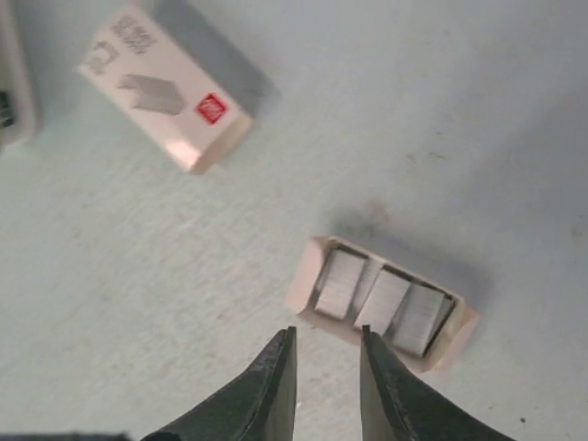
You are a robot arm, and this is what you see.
The small cardboard staple box located at (443,349) lies ahead of the gripper tips, along the gripper axis, by 0.7 inches.
The sideways correction needed to align the end effector with the small cardboard staple box located at (443,349) is 1.7 inches to the right.
